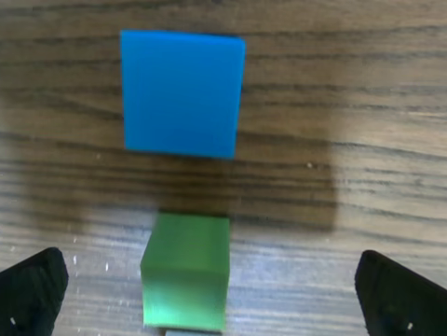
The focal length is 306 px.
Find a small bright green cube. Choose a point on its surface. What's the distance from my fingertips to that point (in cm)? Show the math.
Where the fingertips would meet: pixel (210, 265), depth ≈ 9.9 cm
Small bright green cube: pixel (186, 273), depth ≈ 9.0 cm
Ahead = object depth - fingertip depth = 9.0 - 9.9 = -0.9 cm
Right of the fingertips ≈ -0.7 cm
Down from the fingertips ≈ 0.0 cm
Total distance = sqrt(ahead^2 + right^2 + down^2) = sqrt((-0.9)^2 + (-0.7)^2 + 0.0^2) = 1.1 cm
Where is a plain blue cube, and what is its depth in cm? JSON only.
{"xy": [183, 93], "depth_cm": 6.8}
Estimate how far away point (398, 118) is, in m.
0.097
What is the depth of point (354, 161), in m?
0.102
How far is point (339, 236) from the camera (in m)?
0.114
